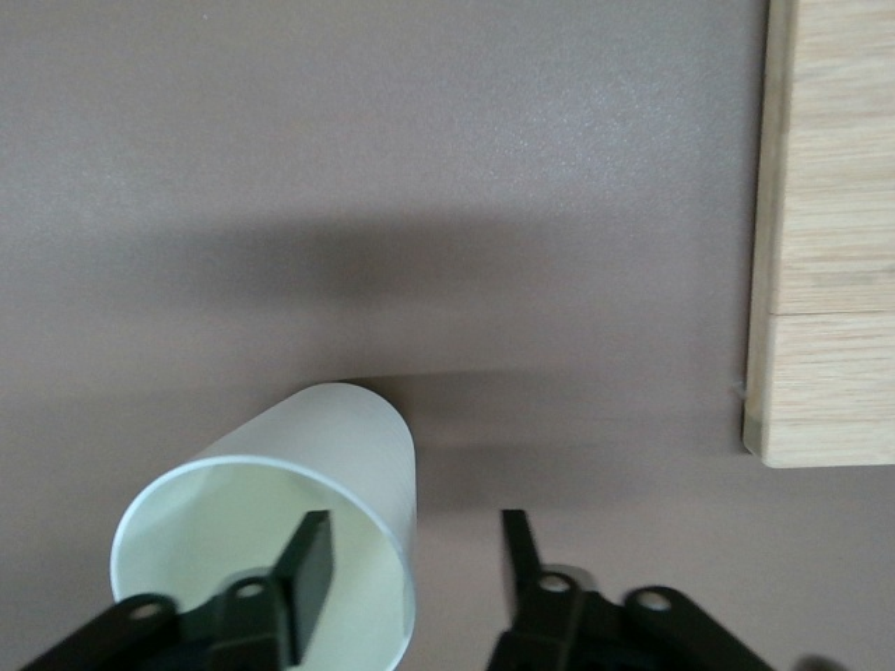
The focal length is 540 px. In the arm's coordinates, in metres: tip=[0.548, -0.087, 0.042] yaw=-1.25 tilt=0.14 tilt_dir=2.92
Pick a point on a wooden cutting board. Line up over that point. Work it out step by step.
Wooden cutting board: at (821, 334)
Where the gripper would land: (415, 534)
Gap right in the picture ~ 0.130 m
Gap up in the picture ~ 0.055 m
Picture right, in the arm's axes = (cos(yaw), sin(yaw)) = (cos(-1.25), sin(-1.25)) = (0.315, -0.949)
Picture up, in the arm's axes = (-sin(yaw), cos(yaw)) = (0.949, 0.315)
Move = gap right * picture right + gap up * picture up = 0.130 * (0.315, -0.949) + 0.055 * (0.949, 0.315) = (0.093, -0.106) m
Target = tip + move = (0.548, -0.087) + (0.093, -0.106) = (0.641, -0.193) m
Distance to move = sqrt(0.093**2 + (-0.106)**2) = 0.141 m
Lined up to begin with (within 0.02 m)? 0.141 >= 0.02, so no
